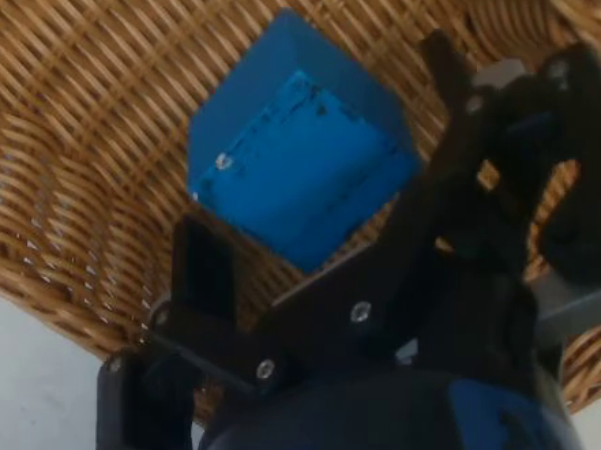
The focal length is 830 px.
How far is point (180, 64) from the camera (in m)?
0.278
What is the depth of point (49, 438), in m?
0.399
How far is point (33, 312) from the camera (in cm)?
27.1
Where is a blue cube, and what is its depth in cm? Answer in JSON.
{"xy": [301, 150], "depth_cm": 23.7}
